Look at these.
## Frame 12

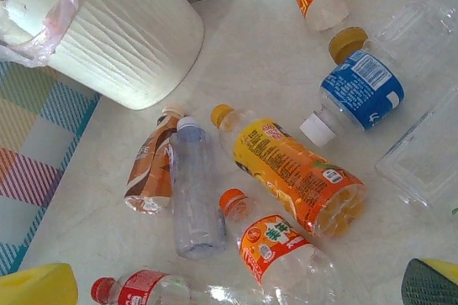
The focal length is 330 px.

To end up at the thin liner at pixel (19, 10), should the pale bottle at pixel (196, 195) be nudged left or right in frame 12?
left
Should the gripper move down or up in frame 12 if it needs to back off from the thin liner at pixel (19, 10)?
down
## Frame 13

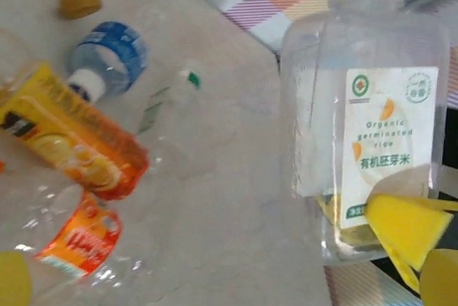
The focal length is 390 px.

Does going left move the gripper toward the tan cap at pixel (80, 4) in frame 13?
yes
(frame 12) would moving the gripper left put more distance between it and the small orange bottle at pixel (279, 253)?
yes
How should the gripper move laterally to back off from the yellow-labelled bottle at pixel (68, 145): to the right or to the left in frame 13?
right
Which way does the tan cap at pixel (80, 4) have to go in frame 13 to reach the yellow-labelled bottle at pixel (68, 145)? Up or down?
down
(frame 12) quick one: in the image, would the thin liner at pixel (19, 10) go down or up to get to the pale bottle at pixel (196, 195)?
down
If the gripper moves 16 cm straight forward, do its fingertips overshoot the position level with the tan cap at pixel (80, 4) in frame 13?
no
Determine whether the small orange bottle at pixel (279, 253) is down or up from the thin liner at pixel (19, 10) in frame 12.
down
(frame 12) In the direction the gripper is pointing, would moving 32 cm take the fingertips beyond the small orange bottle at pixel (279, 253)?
yes
